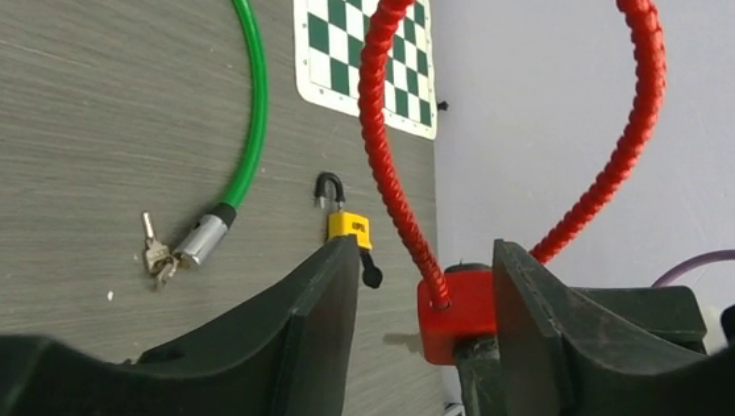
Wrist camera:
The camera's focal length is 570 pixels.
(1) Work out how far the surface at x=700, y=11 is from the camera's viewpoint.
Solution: Looks like 27.7in.
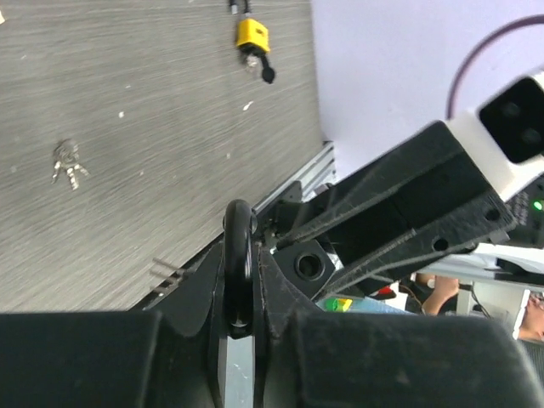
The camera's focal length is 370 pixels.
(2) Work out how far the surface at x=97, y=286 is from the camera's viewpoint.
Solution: Looks like 13.3in.
